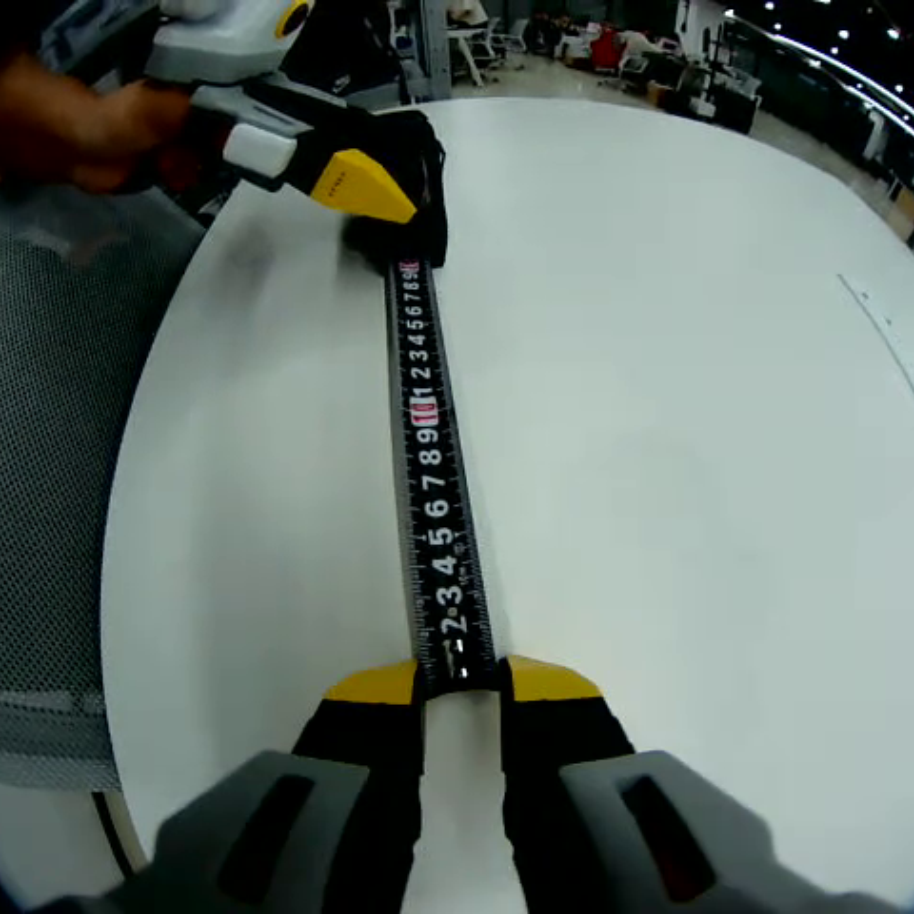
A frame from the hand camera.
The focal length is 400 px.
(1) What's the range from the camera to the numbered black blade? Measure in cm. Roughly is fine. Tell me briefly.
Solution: Close to 11 centimetres.
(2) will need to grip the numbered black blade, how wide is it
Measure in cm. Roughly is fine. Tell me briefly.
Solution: That'd be about 2 centimetres.
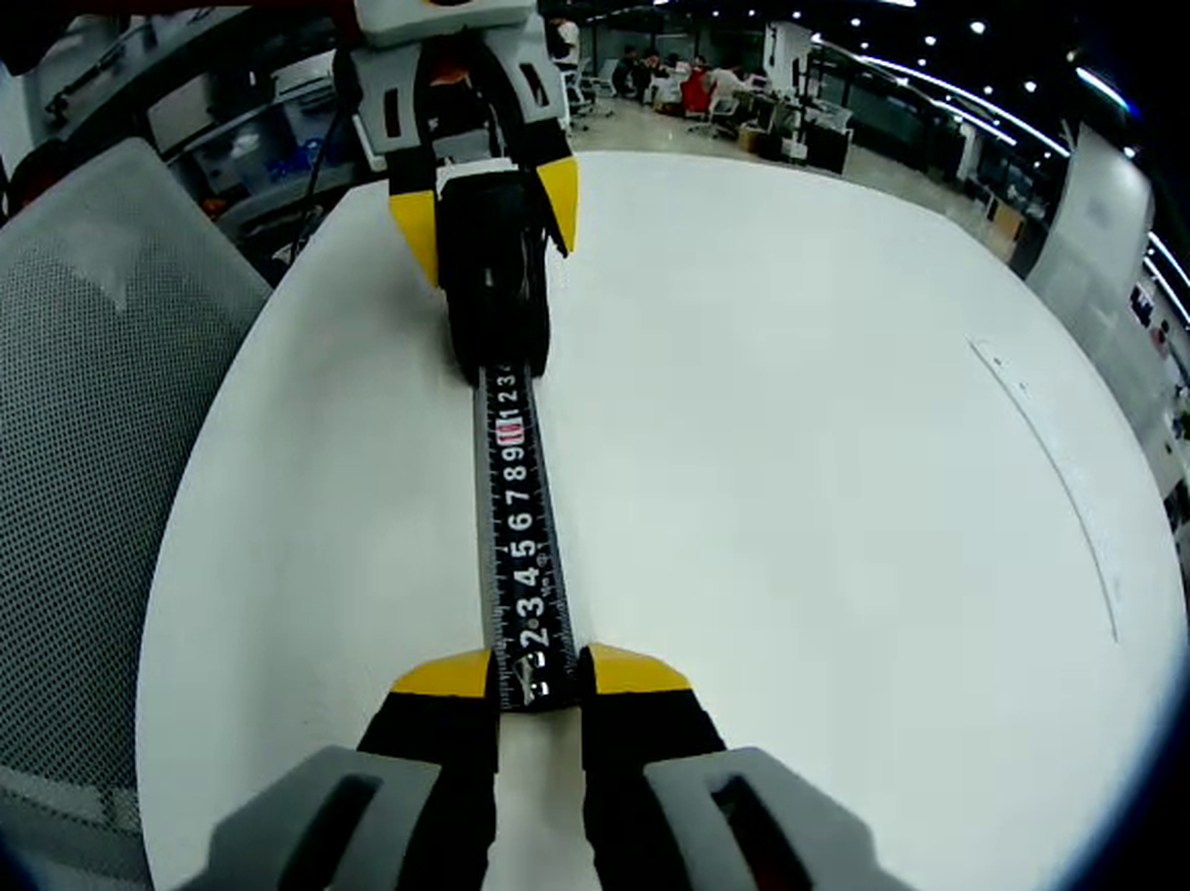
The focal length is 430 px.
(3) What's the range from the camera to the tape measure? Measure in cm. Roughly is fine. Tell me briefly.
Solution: Close to 11 centimetres.
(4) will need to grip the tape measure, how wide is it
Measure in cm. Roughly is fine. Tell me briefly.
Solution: That'd be about 2 centimetres.
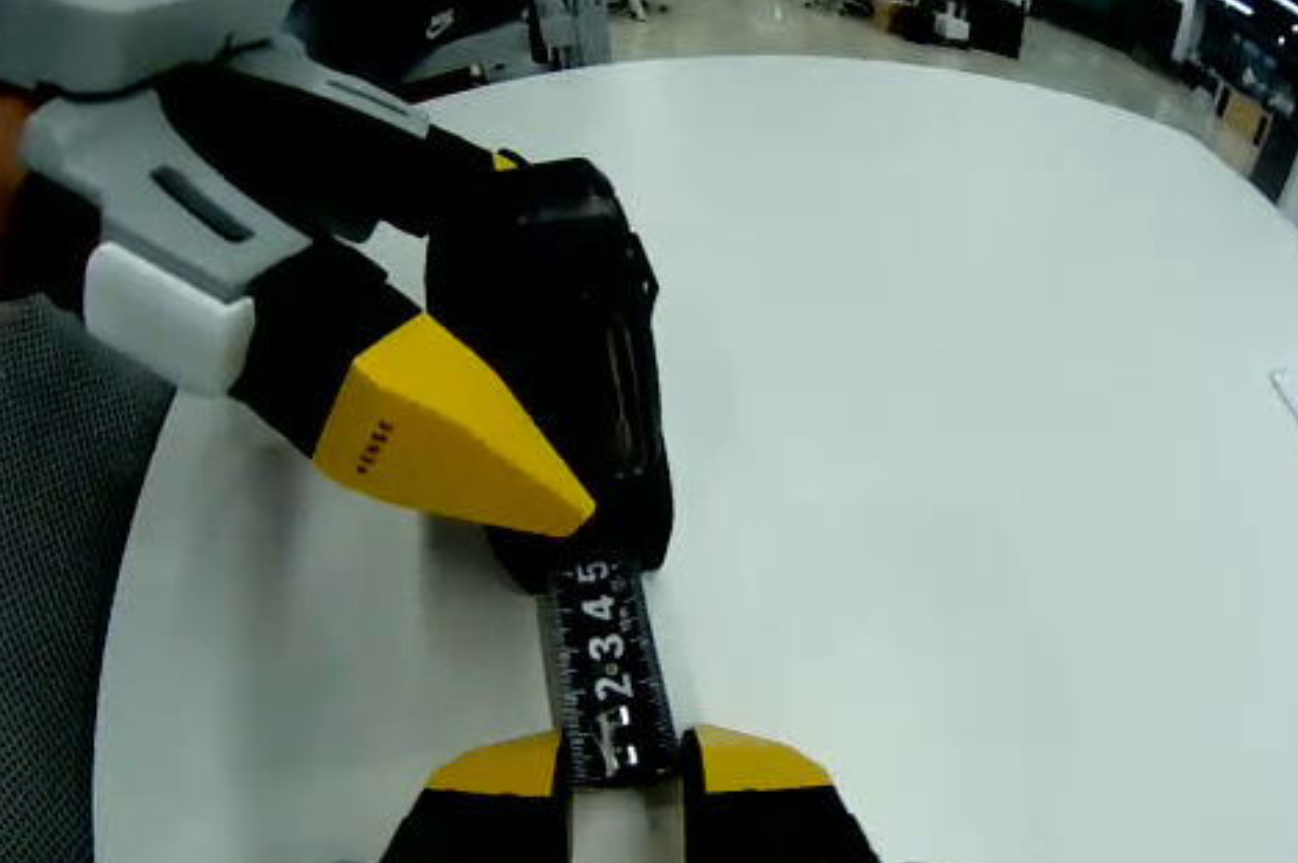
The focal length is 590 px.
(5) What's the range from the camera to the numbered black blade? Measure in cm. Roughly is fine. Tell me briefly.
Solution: Close to 11 centimetres.
